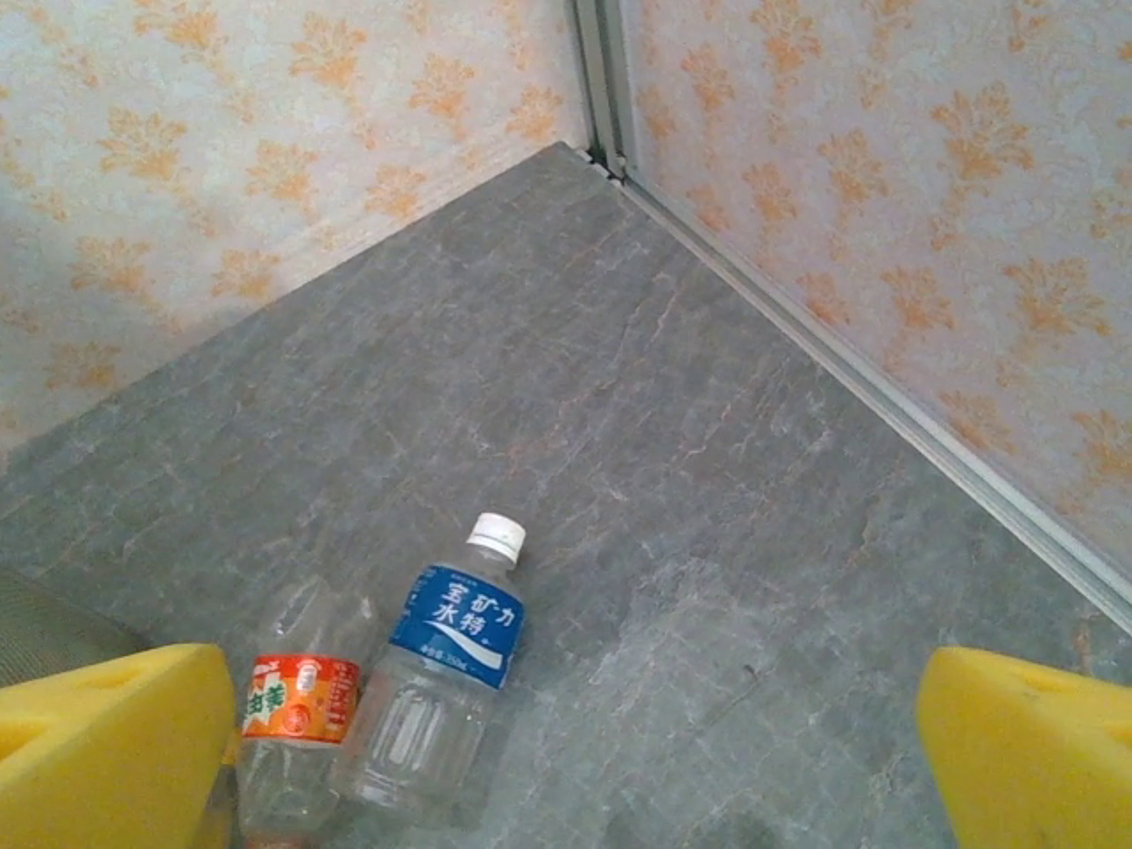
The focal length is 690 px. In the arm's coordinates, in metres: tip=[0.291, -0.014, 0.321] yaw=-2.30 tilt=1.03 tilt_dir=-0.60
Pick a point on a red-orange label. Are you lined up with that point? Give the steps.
Red-orange label: at (298, 699)
Where the gripper would land if lowered straight down: (696, 806)
Offset right in the picture ≈ -0.196 m
Offset up in the picture ≈ 0.046 m
Picture right, in the arm's axes = (cos(yaw), sin(yaw)) = (cos(-2.30), sin(-2.30)) = (-0.666, -0.746)
Picture up, in the arm's axes = (-sin(yaw), cos(yaw)) = (0.746, -0.666)
Move = offset right * picture right + offset up * picture up = -0.196 * (-0.666, -0.746) + 0.046 * (0.746, -0.666) = (0.165, 0.116) m
New position = tip + move = (0.291, -0.014) + (0.165, 0.116) = (0.456, 0.102) m
Distance to move = sqrt(0.165^2 + 0.116^2) = 0.202 m
Lined up (within 0.02 m)? 0.202 >= 0.02, so no
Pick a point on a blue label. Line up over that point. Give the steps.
Blue label: at (453, 637)
Where the gripper would land if lowered straight down: (696, 806)
Offset right in the picture ≈ -0.113 m
Offset up in the picture ≈ 0.074 m
Picture right, in the arm's axes = (cos(yaw), sin(yaw)) = (cos(-2.30), sin(-2.30)) = (-0.666, -0.746)
Picture up, in the arm's axes = (-sin(yaw), cos(yaw)) = (0.746, -0.666)
Move = offset right * picture right + offset up * picture up = -0.113 * (-0.666, -0.746) + 0.074 * (0.746, -0.666) = (0.130, 0.035) m
New position = tip + move = (0.291, -0.014) + (0.130, 0.035) = (0.421, 0.021) m
Distance to move = sqrt(0.130^2 + 0.035^2) = 0.135 m
Already lined up (within 0.02 m)? 0.135 >= 0.02, so no
